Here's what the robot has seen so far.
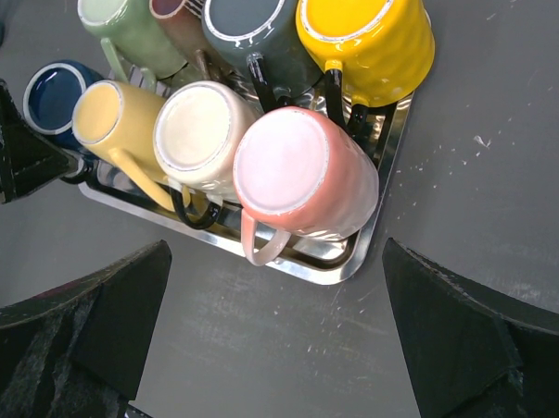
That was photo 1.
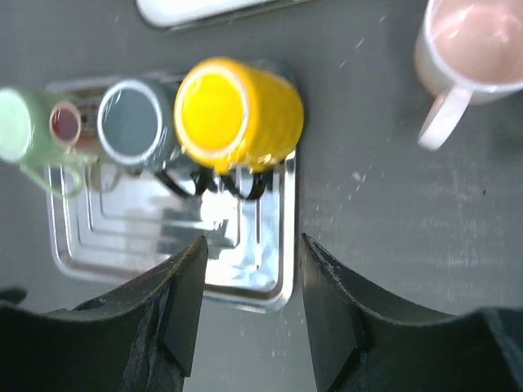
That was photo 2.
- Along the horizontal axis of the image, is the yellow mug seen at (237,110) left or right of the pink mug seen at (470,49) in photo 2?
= left
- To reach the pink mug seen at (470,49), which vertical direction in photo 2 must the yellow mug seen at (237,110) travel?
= up
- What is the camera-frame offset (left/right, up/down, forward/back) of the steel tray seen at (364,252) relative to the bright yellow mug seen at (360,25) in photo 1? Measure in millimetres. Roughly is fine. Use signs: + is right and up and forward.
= [16, -157, 61]
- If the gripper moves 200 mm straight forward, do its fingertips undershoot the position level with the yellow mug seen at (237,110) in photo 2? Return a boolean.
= false
